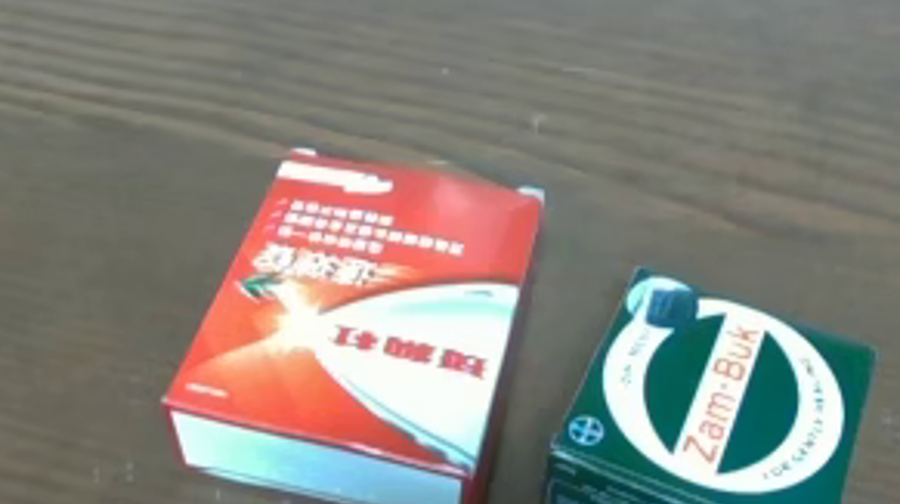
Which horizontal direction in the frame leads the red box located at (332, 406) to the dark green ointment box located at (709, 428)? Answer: right
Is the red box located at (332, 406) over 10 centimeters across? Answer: No.
